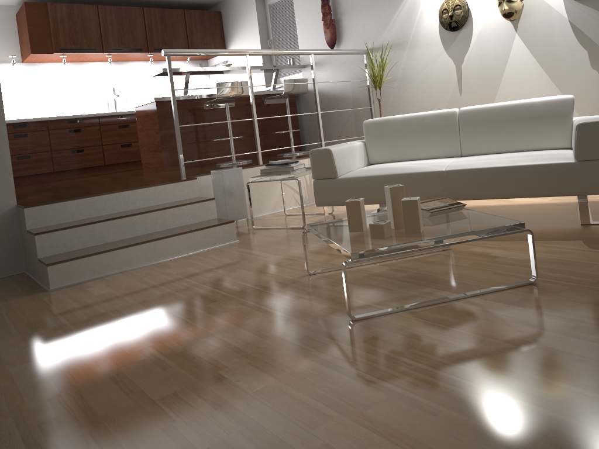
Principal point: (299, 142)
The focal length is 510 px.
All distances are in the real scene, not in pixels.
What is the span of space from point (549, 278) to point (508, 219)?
0.93 ft

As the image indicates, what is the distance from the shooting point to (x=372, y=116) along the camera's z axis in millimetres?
5534

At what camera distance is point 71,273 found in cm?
291

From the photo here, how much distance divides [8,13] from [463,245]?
6.50m

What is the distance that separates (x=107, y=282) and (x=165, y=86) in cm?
538

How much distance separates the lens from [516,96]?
4.25 m

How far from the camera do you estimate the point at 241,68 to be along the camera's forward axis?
230 inches

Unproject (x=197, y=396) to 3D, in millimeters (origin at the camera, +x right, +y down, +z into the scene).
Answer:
(-290, 723, 1457)

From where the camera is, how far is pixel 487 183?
2.94 meters

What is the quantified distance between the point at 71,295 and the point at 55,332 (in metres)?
0.58

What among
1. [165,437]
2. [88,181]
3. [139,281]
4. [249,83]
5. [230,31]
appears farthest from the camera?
[230,31]

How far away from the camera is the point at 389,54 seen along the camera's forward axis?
17.4 feet

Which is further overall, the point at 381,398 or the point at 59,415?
the point at 59,415

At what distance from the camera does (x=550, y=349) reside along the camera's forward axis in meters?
1.48

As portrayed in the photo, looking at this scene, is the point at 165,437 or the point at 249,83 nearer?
the point at 165,437

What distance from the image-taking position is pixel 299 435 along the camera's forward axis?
47.7 inches

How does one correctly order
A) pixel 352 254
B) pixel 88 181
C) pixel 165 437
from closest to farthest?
1. pixel 165 437
2. pixel 352 254
3. pixel 88 181

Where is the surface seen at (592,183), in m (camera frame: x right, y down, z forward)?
(1.55, 0.21, 2.70)

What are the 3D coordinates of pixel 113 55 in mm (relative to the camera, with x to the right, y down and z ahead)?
(-2533, -1188, 6963)

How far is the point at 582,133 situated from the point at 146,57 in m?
6.10

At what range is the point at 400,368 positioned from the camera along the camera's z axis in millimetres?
1480

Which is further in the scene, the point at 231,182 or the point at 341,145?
the point at 231,182

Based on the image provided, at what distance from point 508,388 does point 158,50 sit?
264 inches
